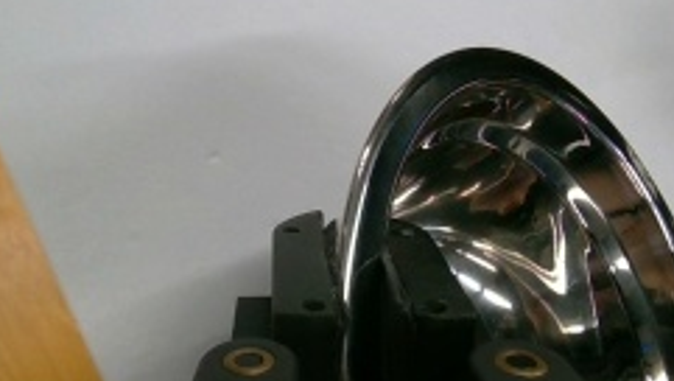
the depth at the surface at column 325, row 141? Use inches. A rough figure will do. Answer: about 7 inches
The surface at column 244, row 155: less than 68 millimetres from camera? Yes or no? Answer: no
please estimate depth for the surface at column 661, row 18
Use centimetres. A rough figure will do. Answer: about 35 centimetres
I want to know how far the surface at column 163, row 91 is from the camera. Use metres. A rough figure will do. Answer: about 0.16 metres
